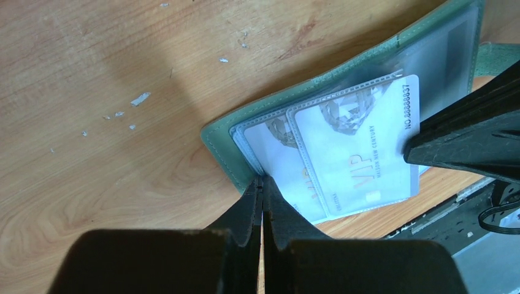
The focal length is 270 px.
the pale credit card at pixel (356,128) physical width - 0.05 meters.
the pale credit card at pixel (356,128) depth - 0.13 meters.
